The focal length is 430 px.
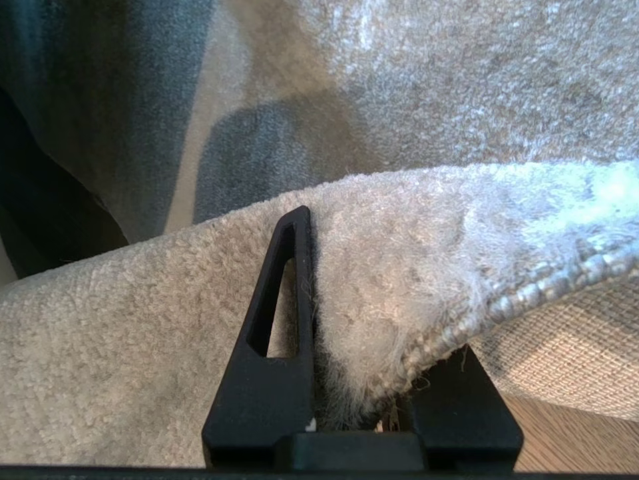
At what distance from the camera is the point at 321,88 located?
24.5 centimetres

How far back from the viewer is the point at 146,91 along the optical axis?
1.111ft

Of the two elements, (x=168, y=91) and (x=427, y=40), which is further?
(x=168, y=91)

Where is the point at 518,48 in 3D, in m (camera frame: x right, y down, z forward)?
(0.085, -0.082, 0.181)

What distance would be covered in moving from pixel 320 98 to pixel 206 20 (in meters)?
0.096

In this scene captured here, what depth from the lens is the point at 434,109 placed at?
213 mm

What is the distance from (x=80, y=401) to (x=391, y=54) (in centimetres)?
20.6

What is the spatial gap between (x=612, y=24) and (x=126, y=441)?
23.4 cm

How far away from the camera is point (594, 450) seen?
0.216 metres

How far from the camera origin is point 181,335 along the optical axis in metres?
0.146

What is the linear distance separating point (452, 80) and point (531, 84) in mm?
35

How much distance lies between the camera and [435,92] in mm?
209

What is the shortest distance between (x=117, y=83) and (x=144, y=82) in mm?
40

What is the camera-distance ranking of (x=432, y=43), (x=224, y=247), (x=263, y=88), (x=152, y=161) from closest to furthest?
(x=224, y=247), (x=432, y=43), (x=263, y=88), (x=152, y=161)

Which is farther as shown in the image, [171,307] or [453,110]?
[453,110]

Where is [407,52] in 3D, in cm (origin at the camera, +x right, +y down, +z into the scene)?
(4.4, -9.2, 20.8)

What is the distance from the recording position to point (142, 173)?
0.399m

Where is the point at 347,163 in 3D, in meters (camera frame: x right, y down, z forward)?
(0.017, -0.046, 0.255)

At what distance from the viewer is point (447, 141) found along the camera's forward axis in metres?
0.216

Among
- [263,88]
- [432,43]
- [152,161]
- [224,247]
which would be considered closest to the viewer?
[224,247]

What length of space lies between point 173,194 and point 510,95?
0.291m

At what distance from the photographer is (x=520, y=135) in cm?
19.5

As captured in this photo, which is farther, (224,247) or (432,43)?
(432,43)
